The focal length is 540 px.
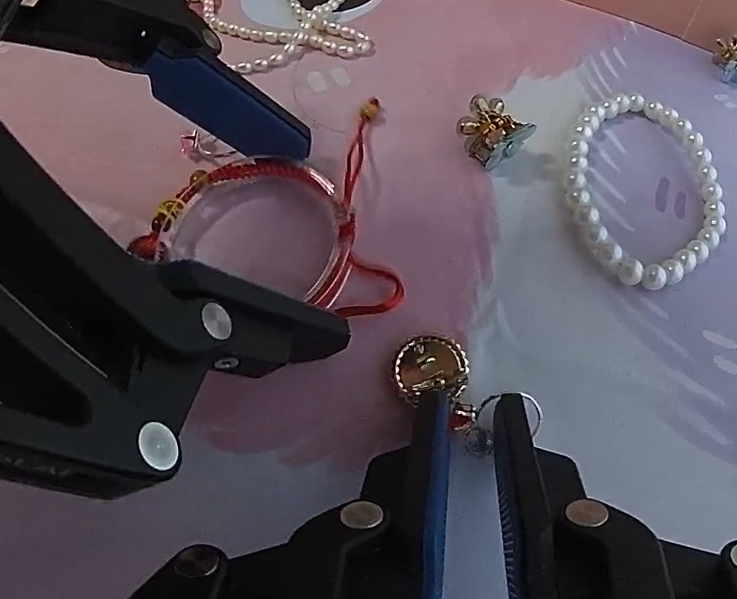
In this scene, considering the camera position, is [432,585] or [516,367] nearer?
[432,585]

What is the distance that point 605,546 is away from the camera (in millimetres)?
66

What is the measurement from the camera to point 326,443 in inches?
5.06

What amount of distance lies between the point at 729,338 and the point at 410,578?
0.125m

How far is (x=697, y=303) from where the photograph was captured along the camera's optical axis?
0.141 m

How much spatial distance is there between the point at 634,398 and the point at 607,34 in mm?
169

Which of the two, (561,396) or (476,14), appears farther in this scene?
(476,14)

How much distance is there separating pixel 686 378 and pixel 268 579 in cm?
12.2

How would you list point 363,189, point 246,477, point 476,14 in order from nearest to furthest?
point 246,477
point 363,189
point 476,14

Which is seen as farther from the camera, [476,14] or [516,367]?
[476,14]

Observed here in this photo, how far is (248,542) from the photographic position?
118 millimetres

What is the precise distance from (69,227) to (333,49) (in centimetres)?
15.1

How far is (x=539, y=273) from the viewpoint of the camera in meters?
0.147

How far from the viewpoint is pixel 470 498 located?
0.396ft

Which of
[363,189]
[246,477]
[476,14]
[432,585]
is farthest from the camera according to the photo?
[476,14]

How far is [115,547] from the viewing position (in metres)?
0.117

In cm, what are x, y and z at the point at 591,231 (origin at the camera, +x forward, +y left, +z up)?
(14.7, -6.6, 2.0)

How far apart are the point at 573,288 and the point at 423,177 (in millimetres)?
58

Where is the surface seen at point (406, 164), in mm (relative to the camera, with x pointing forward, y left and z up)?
(166, -12, 43)

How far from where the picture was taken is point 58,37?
95mm

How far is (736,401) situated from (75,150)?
24.1 cm

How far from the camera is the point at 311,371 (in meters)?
0.137

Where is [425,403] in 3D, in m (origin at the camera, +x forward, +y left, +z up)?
(0.118, -0.013, -0.023)
